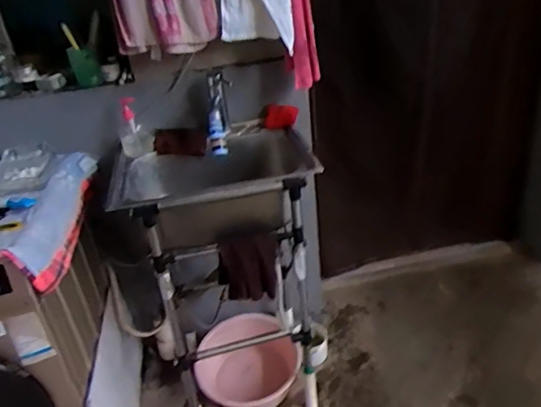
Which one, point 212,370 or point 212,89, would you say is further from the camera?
point 212,370

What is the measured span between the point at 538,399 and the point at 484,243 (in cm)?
88.9

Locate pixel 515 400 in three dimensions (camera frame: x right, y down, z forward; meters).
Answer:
(0.830, 0.667, 1.626)

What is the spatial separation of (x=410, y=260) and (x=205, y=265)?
3.484 feet

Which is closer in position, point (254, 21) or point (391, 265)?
point (254, 21)

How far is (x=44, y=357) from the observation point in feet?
3.73

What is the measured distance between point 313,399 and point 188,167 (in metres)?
0.90

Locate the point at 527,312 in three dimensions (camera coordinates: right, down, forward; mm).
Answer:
(1055, 445, 1975)

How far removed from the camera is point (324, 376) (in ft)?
5.75

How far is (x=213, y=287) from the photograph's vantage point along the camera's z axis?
1.80m

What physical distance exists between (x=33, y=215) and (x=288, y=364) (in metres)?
1.07

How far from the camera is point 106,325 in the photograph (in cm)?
153.1

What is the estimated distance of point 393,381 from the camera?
172.5 centimetres

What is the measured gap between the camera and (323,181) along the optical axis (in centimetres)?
222.8

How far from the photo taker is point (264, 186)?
120.4cm

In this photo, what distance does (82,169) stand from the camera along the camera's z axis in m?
1.56

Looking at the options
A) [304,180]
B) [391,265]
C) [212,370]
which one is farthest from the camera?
[391,265]

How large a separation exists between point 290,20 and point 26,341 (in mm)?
1062

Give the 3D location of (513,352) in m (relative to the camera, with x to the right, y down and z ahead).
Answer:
(0.895, 0.550, 1.772)

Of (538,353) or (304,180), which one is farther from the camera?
(538,353)

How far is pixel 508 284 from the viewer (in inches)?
83.40

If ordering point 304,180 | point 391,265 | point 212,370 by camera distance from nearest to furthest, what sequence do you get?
point 304,180
point 212,370
point 391,265

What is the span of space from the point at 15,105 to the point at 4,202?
43.7 centimetres
